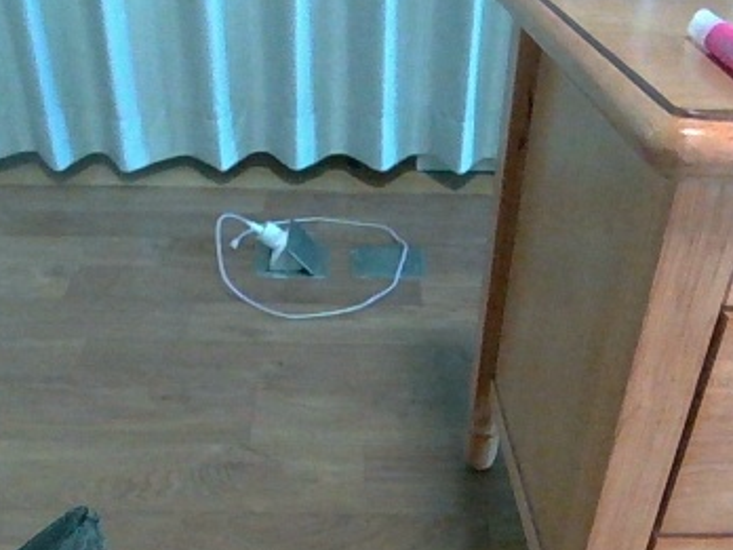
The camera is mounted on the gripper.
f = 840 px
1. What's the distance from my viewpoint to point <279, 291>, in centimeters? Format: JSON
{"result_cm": 127.8}
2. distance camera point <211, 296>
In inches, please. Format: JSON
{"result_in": 49.5}
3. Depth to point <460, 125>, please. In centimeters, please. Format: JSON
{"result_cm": 160.9}
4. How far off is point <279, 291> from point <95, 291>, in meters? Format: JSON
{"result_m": 0.273}
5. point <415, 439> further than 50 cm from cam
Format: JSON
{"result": true}
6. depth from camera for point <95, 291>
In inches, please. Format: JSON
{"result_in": 49.5}
